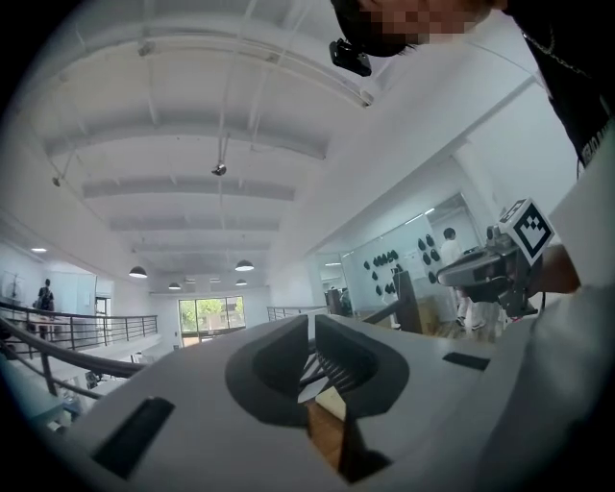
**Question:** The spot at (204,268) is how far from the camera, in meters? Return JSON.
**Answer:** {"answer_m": 5.05}

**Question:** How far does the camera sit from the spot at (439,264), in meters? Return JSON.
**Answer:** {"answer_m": 2.23}

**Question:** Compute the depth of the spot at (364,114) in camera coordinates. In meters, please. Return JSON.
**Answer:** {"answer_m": 1.48}

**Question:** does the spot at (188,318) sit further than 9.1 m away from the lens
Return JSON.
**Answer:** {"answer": false}

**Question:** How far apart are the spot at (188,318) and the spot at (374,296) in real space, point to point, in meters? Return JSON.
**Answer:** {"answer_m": 7.03}

